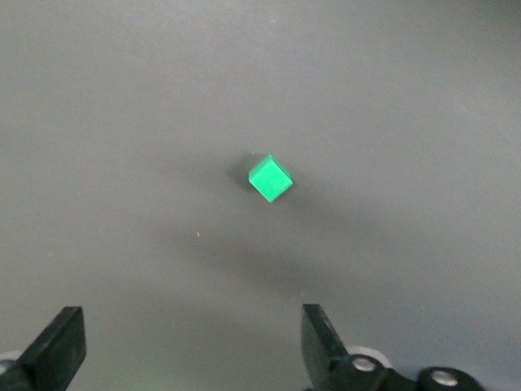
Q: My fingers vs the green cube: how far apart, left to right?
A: Approximately 0.068 m right.
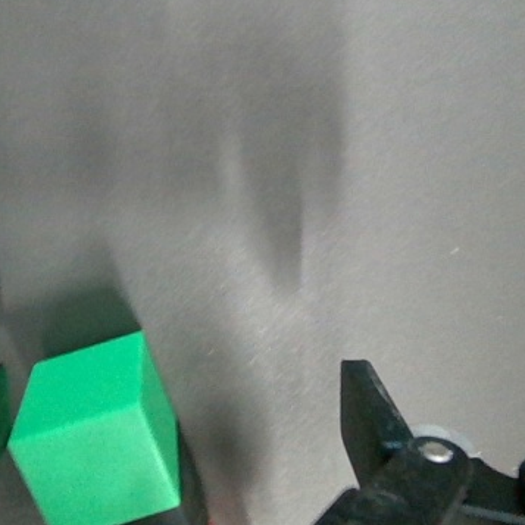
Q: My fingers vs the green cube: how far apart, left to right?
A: Approximately 0.018 m left.
